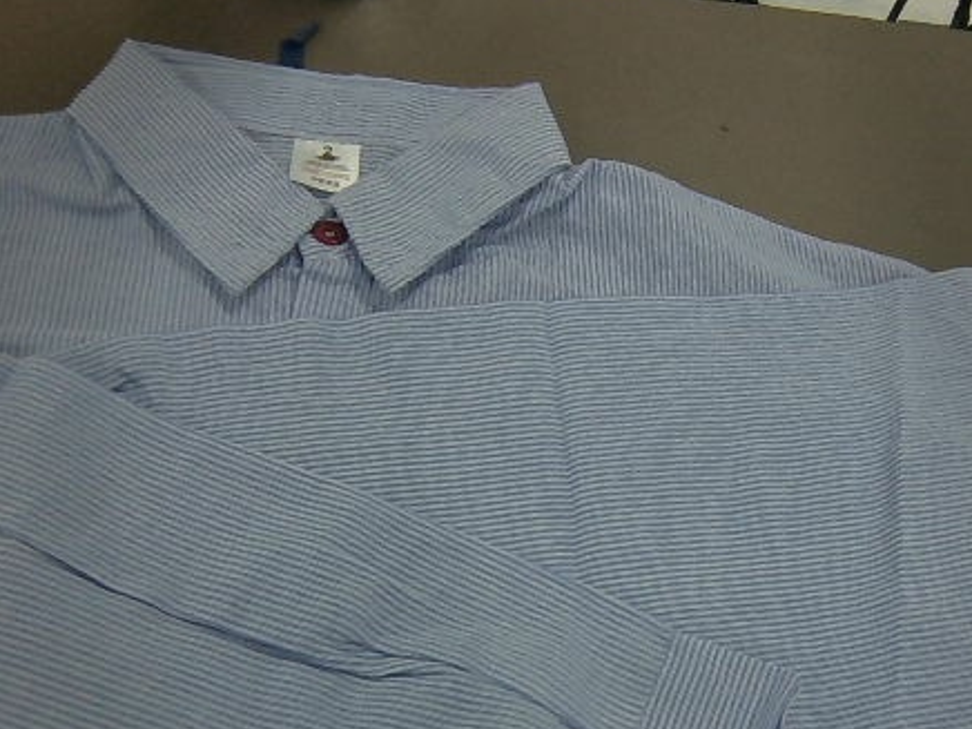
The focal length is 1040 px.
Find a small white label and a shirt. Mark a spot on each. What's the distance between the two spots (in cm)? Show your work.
Small white label: at (324, 163), depth ≈ 41.0 cm
Shirt: at (761, 482), depth ≈ 38.8 cm
Offset across the image ≈ 21.2 cm
Depth offset = 41.0 - 38.8 = 2.2 cm
Distance = √(offset across the image² + depth offset²) = √(21.2² + 2.2²) = 21.3 cm
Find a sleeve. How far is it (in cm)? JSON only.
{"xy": [210, 692], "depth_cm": 31.6}
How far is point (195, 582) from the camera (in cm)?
33.2
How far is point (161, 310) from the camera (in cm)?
37.4
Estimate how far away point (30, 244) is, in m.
0.38
